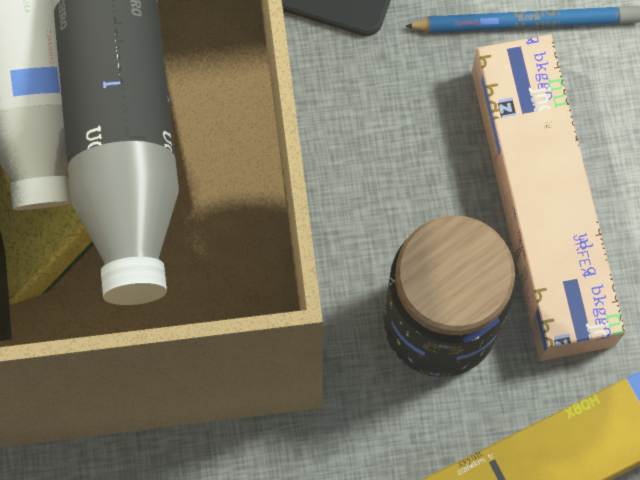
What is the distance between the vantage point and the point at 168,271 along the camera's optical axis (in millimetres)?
1012

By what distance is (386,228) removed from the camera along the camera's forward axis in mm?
1021

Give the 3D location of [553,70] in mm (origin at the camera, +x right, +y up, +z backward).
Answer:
(135, 98, -1006)

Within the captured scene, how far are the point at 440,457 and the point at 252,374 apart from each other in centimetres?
16.0

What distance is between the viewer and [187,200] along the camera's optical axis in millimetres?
1023

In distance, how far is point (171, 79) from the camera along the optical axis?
1043mm

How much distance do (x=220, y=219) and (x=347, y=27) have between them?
0.14 metres

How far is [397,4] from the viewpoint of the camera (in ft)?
3.48

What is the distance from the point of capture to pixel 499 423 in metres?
0.99

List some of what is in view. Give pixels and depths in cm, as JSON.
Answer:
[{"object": "bottle", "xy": [31, 106], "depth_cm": 87.3}, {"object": "jar", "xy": [448, 295], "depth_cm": 89.0}]

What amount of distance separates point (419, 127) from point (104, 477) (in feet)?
0.90

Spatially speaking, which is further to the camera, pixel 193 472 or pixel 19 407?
pixel 193 472

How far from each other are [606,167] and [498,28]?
0.11 metres

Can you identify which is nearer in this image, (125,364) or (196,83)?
(125,364)

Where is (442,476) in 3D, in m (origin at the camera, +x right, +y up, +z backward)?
(0.066, -0.128, -0.944)

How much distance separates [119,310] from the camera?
3.298 feet

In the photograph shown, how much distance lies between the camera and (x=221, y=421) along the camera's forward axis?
99.1 centimetres

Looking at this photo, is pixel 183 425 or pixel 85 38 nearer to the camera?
pixel 85 38
